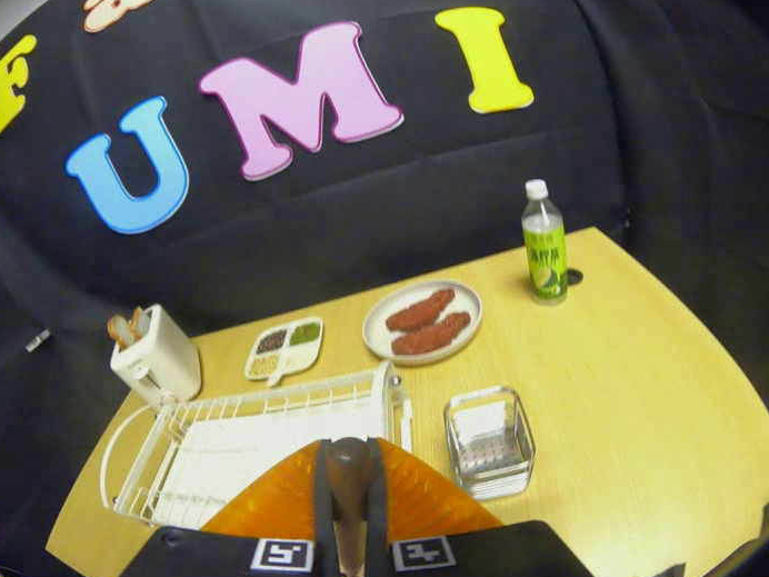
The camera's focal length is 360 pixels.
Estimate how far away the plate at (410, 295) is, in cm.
59.2
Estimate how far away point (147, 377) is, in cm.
58.5
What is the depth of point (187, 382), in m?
0.63
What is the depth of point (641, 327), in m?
0.37
